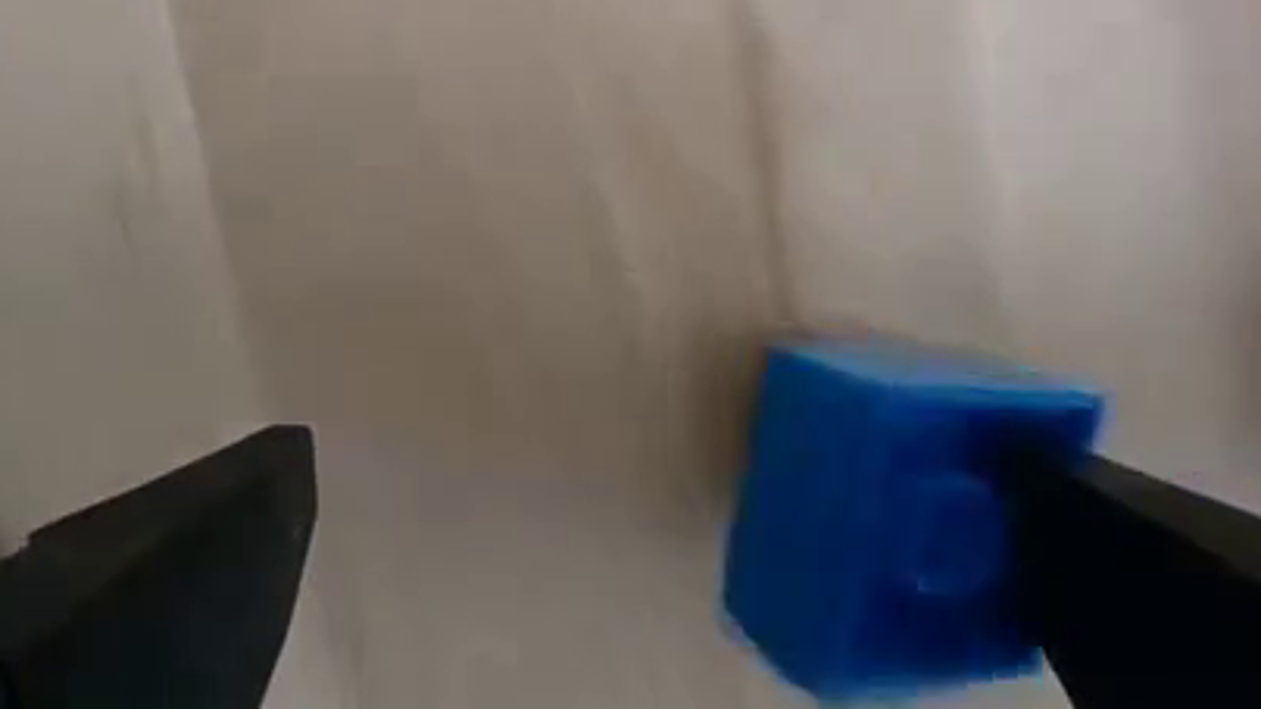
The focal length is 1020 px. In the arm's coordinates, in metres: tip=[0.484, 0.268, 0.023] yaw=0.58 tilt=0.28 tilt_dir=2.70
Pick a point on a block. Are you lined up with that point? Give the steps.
Block: at (906, 501)
Where the gripper would land: (684, 416)
Gap right in the picture ≈ 0.022 m
Gap up in the picture ≈ 0.000 m
Picture right, in the arm's axes = (cos(yaw), sin(yaw)) = (cos(0.58), sin(0.58)) = (0.836, 0.548)
Picture up, in the arm's axes = (-sin(yaw), cos(yaw)) = (-0.548, 0.836)
Move = gap right × picture right + gap up × picture up = 0.022 × (0.836, 0.548) + 0.000 × (-0.548, 0.836) = (0.018, 0.012) m
Target = tip + move = (0.484, 0.268) + (0.018, 0.012) = (0.502, 0.280) m
Length of the move = √(0.018² + 0.012²) = 0.022 m
Lined up (within 0.02 m)? 0.022 ≥ 0.02, so no
